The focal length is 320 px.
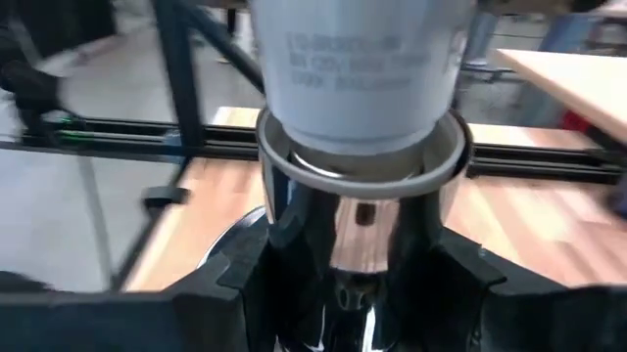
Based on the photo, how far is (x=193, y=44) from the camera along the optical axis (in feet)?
1.34

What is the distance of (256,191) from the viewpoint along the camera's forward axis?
45.0 cm

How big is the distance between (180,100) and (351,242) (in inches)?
17.64

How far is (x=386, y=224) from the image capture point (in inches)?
2.42

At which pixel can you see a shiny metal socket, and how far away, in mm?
(360, 196), 58 mm

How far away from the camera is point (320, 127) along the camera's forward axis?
0.181ft

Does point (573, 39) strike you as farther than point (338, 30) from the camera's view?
Yes

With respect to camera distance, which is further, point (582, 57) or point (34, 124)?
point (582, 57)

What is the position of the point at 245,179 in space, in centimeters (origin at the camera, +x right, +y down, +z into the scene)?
(-10.2, 0.3, 47.0)

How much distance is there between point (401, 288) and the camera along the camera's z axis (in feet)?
0.24

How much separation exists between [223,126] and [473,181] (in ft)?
1.38

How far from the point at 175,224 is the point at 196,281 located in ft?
1.19

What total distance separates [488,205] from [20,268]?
1.48 meters

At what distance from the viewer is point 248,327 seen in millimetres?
67

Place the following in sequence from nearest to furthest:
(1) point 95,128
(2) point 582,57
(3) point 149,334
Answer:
(3) point 149,334 → (1) point 95,128 → (2) point 582,57

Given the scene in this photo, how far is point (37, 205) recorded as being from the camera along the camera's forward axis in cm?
135.6

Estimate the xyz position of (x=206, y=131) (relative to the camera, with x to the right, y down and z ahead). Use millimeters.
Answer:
(-181, -77, 533)

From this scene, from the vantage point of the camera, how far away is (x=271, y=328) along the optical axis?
8.6 centimetres
